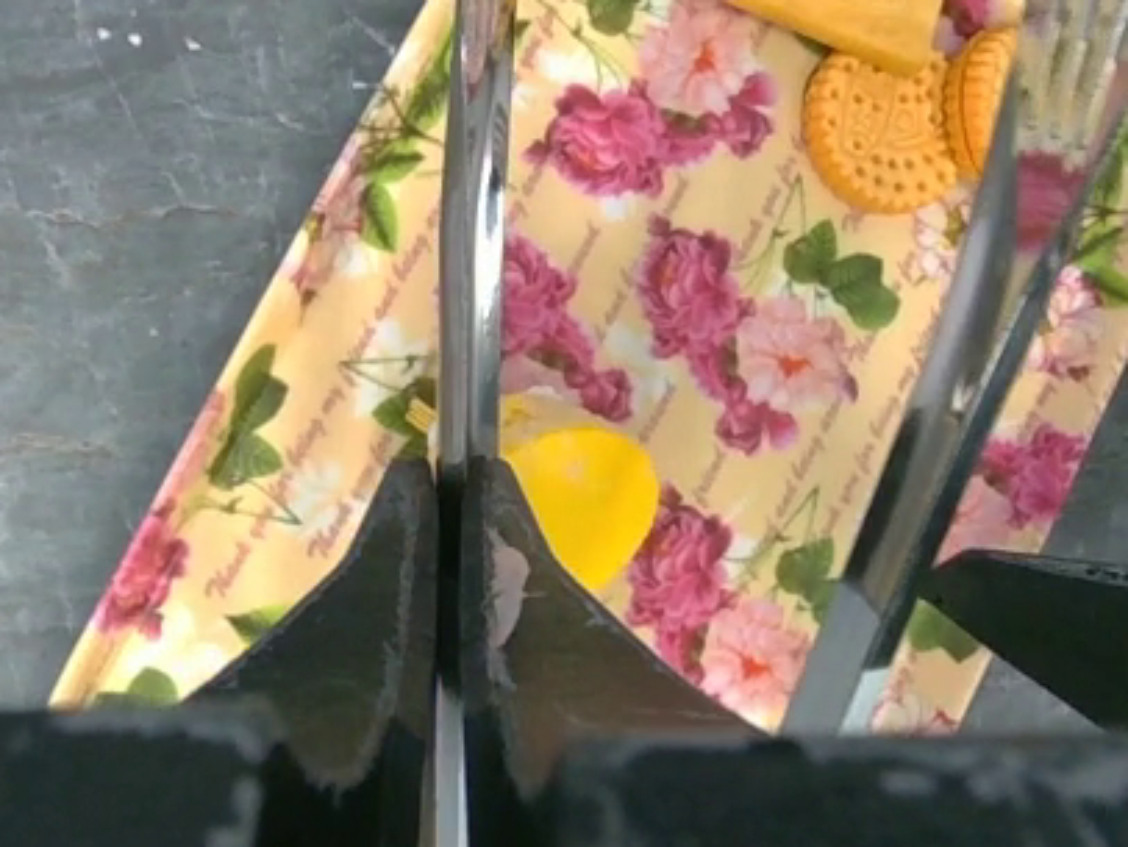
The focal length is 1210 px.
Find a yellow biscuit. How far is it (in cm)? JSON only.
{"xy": [871, 109], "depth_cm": 31.3}
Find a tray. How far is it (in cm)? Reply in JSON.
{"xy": [723, 304], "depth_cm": 31.5}
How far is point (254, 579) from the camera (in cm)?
29.1
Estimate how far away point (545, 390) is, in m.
0.305
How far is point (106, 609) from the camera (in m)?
0.270
